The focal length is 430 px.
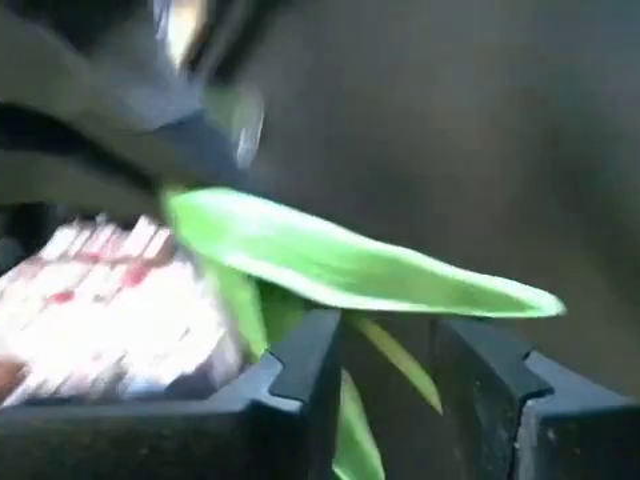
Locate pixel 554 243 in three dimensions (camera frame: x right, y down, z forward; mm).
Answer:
(117, 2, 207)

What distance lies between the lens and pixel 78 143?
0.372 ft

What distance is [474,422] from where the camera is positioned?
2.95 inches

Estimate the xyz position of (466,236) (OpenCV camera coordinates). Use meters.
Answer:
(0.085, -0.002, 0.244)

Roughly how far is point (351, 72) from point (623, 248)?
0.21 m

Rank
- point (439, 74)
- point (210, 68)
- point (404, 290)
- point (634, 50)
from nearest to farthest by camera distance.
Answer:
1. point (404, 290)
2. point (634, 50)
3. point (439, 74)
4. point (210, 68)

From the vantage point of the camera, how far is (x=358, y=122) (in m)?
0.31

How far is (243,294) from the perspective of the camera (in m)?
0.12

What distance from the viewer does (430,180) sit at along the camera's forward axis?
0.26 meters

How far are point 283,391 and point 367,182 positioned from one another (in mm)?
253

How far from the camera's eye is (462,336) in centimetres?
7.9

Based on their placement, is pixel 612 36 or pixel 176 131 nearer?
pixel 176 131

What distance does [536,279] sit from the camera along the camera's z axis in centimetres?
21.3

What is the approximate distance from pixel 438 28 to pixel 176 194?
0.21 m

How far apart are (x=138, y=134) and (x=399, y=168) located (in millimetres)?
199

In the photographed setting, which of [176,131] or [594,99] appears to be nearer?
[176,131]

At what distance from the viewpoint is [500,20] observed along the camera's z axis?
0.23 metres
